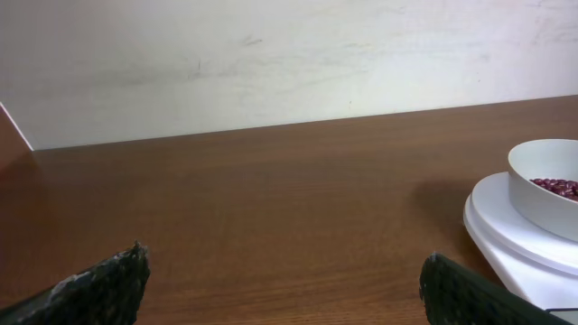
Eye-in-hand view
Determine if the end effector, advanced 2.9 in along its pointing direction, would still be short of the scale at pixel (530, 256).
yes
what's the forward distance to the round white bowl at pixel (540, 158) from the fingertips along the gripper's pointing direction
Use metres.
0.209 m
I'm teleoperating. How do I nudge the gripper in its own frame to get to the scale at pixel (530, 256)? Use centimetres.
right 20.6 cm / down 10.8 cm / forward 11.7 cm
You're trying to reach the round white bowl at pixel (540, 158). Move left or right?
right
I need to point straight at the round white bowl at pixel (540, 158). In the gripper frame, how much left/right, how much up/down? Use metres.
right 0.266 m / down 0.059 m
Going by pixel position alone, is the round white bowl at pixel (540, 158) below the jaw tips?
no
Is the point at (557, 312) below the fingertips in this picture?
yes
